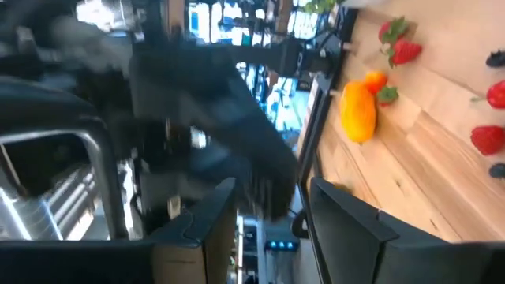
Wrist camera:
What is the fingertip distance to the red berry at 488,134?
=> 215 mm.
